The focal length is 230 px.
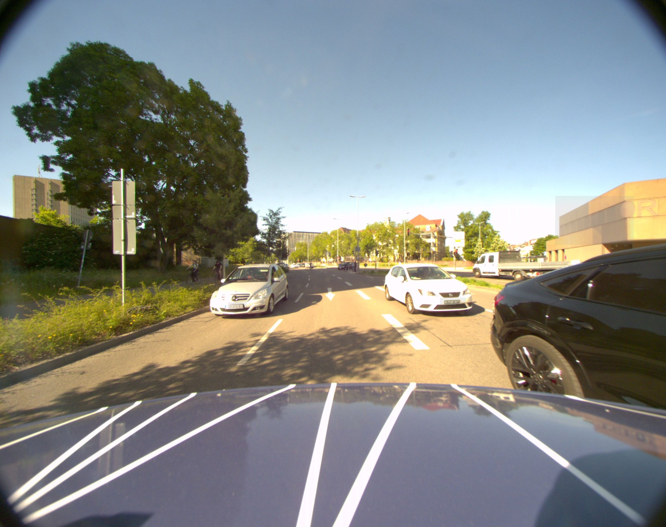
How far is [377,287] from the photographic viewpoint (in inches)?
586

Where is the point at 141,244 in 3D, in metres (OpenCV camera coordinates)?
(-22.72, -2.59, 27.52)

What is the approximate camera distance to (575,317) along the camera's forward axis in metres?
1.95

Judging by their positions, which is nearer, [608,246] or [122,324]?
[122,324]

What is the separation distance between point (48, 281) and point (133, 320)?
845cm

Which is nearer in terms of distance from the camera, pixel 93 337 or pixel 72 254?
pixel 93 337

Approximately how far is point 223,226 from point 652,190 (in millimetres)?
31370

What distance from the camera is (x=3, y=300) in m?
7.96

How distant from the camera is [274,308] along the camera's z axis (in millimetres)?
8950

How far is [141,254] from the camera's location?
86.4 ft

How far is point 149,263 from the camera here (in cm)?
2855

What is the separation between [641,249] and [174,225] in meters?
40.4

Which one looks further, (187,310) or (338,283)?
(338,283)

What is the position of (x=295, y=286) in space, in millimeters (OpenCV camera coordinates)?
(-2825, 1488, 17109)

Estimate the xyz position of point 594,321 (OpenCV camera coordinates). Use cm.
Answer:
(206, 43, 185)

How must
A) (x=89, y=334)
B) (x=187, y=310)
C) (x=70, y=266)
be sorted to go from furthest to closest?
(x=70, y=266)
(x=187, y=310)
(x=89, y=334)

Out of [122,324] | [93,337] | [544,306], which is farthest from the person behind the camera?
[122,324]

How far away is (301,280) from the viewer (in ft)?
75.2

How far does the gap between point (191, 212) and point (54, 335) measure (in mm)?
16332

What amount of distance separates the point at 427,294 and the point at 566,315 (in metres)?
4.31

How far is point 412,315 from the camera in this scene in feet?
21.3

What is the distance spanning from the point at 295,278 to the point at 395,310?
1793 cm

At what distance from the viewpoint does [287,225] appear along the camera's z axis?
77.0 ft
